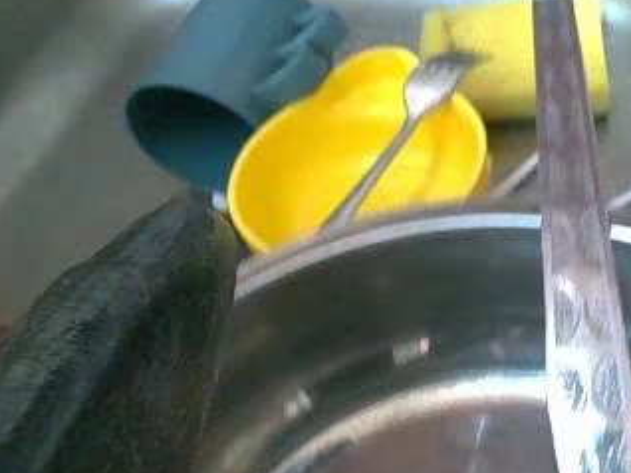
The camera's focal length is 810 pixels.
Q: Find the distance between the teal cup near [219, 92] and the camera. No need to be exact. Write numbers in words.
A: Three hundred fifty-six millimetres.
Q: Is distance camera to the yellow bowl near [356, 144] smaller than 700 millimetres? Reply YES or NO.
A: YES.
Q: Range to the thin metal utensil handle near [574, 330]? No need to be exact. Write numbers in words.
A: One hundred twenty millimetres.
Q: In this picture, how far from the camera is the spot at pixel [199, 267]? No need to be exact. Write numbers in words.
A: Ninety-two millimetres.
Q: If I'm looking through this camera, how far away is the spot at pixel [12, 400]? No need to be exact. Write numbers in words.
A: Sixty-six millimetres.
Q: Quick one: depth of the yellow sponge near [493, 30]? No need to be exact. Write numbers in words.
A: Three hundred ninety millimetres.
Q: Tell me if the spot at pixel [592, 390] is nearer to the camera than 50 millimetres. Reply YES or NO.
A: NO.
